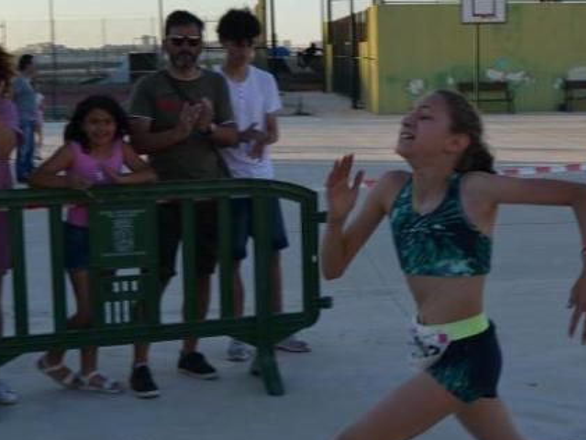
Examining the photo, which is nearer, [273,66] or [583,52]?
[583,52]

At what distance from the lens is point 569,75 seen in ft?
107

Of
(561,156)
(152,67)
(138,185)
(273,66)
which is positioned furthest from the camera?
(273,66)

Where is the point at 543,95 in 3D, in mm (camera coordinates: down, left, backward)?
(-3522, -7077, -32597)

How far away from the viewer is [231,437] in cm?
511

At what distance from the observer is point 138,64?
3195 centimetres

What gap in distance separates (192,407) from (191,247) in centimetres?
79

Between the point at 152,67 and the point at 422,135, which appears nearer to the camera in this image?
the point at 422,135

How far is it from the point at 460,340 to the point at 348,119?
1027 inches

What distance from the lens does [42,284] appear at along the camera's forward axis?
8.48 meters

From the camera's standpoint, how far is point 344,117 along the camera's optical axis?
29.8 m

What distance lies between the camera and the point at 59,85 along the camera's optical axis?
37.6 metres

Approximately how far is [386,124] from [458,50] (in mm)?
6821

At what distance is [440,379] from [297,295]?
4725 millimetres

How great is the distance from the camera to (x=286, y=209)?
477 inches

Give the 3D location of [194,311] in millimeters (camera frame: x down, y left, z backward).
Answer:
(458, 494, -5896)

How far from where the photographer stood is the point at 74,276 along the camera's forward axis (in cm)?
577

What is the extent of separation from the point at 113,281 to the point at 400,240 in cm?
256

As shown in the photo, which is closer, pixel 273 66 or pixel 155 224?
pixel 155 224

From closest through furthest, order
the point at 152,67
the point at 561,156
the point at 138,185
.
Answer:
the point at 138,185 < the point at 561,156 < the point at 152,67

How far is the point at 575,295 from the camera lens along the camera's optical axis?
3279 millimetres

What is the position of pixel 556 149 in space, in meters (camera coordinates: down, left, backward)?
(-1.15, -4.30, -18.86)

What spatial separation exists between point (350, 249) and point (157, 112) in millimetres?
2584
